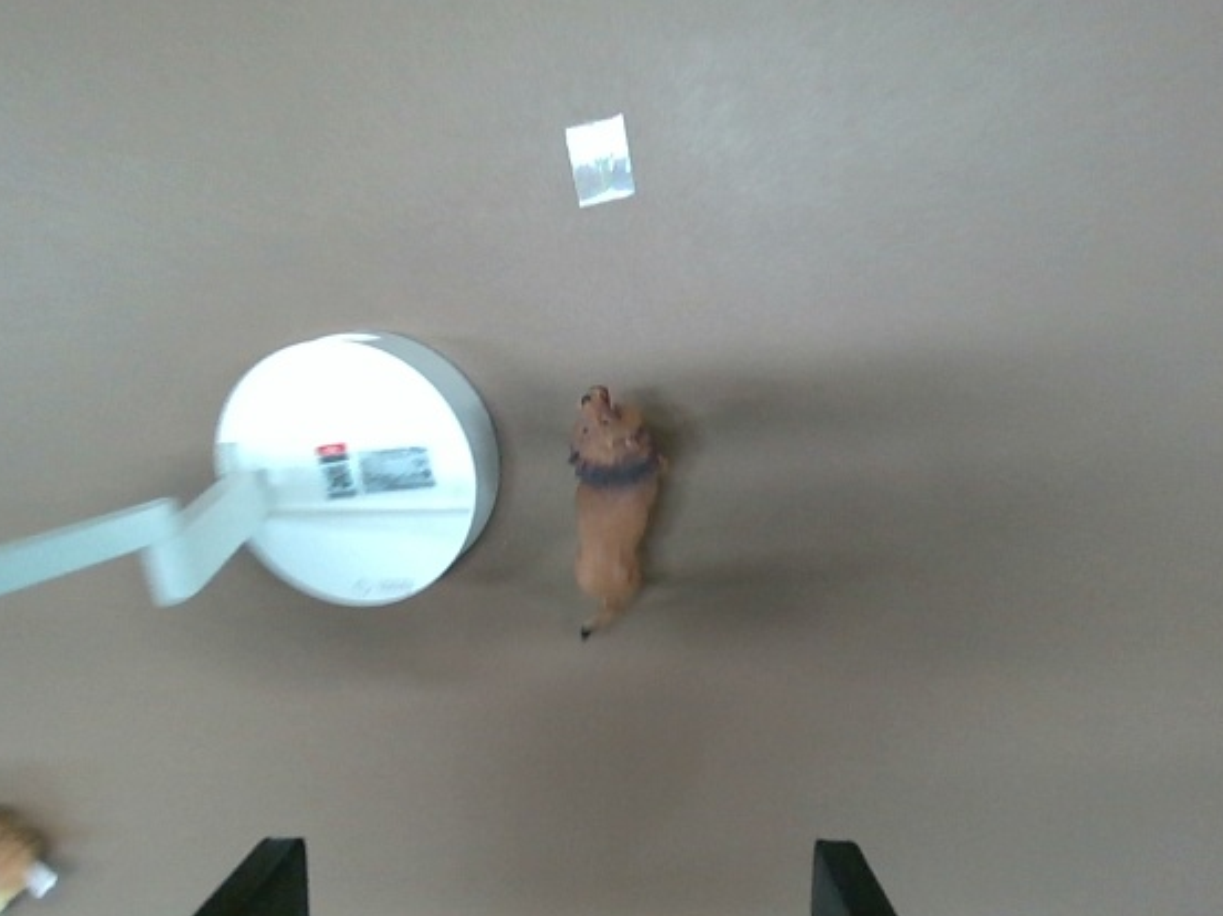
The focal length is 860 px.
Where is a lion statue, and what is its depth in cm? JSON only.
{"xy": [611, 514], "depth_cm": 32.9}
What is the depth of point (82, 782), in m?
0.49
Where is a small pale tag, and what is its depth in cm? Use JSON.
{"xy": [602, 158], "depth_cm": 34.2}
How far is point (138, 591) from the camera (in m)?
0.44
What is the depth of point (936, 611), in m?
0.38
